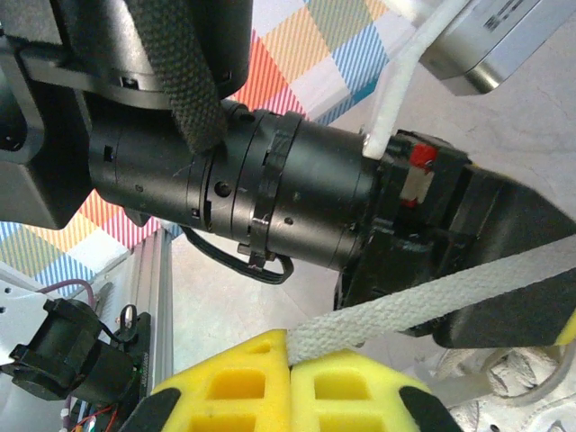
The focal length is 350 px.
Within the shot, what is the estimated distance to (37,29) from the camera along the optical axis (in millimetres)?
99

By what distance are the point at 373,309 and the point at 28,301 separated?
14.74 inches

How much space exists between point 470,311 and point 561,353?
6.0 centimetres

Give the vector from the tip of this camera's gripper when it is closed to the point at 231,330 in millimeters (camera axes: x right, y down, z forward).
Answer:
(-61, 94, 309)

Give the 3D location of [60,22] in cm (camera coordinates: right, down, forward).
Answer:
(-6.2, -5.4, 9.7)

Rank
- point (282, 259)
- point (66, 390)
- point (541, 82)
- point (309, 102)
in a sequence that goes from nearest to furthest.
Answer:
1. point (282, 259)
2. point (66, 390)
3. point (541, 82)
4. point (309, 102)

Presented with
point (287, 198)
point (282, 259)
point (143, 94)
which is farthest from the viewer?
point (282, 259)

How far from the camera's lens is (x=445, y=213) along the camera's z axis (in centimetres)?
11.2

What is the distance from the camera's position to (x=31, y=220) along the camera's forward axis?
133mm

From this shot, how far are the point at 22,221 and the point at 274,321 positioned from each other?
28.1 cm

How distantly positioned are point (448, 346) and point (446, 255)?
0.113ft

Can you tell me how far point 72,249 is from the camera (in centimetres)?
66.5

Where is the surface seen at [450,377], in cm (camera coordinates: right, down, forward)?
(8.1, 7.8, 17.1)

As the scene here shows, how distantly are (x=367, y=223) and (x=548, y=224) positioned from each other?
0.168 feet

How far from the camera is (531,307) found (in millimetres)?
110

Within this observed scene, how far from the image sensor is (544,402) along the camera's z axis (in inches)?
5.61

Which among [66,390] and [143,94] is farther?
[66,390]

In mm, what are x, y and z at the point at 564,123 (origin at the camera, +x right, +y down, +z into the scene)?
(273, -91, 340)

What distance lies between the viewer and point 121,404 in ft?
1.312

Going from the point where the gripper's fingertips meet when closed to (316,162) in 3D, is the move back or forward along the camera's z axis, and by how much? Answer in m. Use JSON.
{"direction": "forward", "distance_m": 0.025}

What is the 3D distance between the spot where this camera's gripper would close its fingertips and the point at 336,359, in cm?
2.1

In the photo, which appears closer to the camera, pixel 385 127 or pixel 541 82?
pixel 385 127

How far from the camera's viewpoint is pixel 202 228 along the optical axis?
133 millimetres

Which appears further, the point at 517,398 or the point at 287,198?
the point at 517,398

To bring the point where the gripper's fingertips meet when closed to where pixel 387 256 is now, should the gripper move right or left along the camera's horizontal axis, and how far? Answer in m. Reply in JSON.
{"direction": "right", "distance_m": 0.030}

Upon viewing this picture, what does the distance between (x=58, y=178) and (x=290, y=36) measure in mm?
529

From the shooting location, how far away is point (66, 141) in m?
0.127
